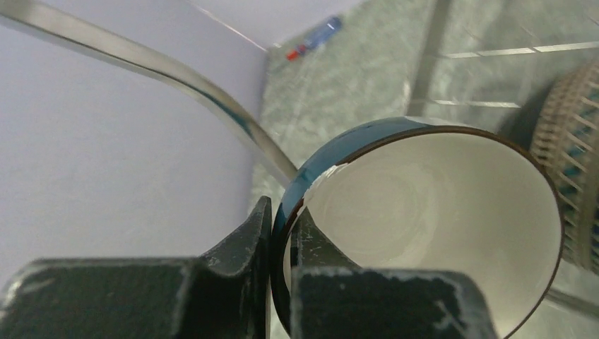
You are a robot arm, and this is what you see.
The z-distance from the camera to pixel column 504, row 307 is 13.2 centimetres.
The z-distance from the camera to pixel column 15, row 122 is 34.8 centimetres.
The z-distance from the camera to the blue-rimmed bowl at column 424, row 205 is 15.9 centimetres.
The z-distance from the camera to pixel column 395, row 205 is 16.1 centimetres.
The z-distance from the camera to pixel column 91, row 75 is 40.0 centimetres.
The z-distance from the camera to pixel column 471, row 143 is 11.6 centimetres.
